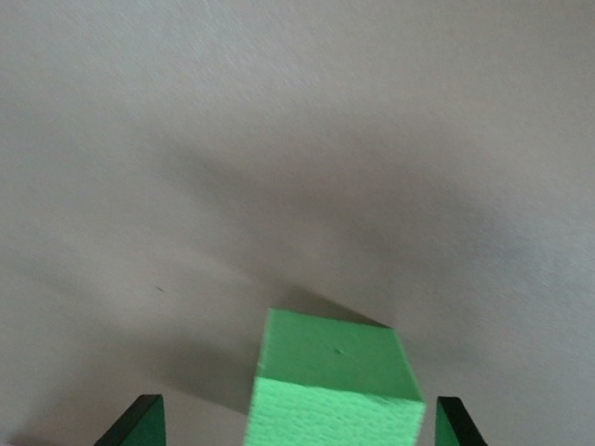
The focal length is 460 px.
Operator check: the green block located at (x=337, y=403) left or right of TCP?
From what I can see, right.
